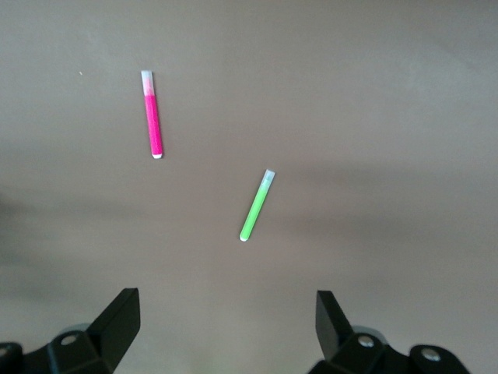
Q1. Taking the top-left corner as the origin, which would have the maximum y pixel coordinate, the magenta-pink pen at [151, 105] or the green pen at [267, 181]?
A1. The green pen.

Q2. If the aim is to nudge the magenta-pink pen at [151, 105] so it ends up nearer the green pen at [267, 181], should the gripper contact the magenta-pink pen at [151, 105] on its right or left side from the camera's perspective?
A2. Left.

